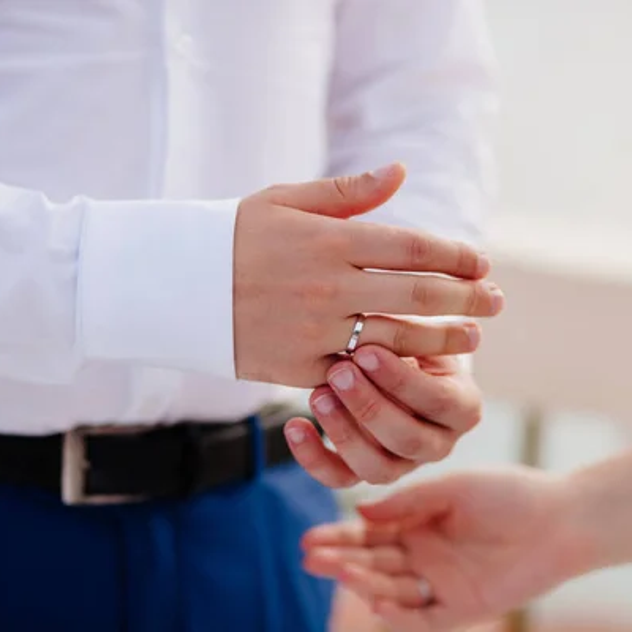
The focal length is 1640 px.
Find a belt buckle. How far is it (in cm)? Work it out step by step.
Pixel: (82, 466)
Endpoints: (78, 504), (101, 425)
Apparent span = sqrt((101 - 78)^2 + (504 - 425)^2) = 82 px
Real span ≈ 5.6 cm
Depth = focal length * real span / apparent span = 1640 * 5.6 / 82 = 112.0 cm
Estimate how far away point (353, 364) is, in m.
1.001
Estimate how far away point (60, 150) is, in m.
1.086
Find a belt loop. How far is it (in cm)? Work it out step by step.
Pixel: (258, 446)
Endpoints: (255, 414), (259, 476)
Apparent span = sqrt((259 - 255)^2 + (476 - 414)^2) = 62 px
Real span ≈ 4.5 cm
Depth = focal length * real span / apparent span = 1640 * 4.5 / 62 = 119.0 cm
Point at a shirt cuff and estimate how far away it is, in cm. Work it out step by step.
Pixel: (158, 285)
Endpoints: (139, 203), (179, 368)
Apparent span = sqrt((179 - 139)^2 + (368 - 203)^2) = 170 px
Real span ≈ 10.1 cm
Depth = focal length * real span / apparent span = 1640 * 10.1 / 170 = 97.4 cm
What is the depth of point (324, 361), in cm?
100.2
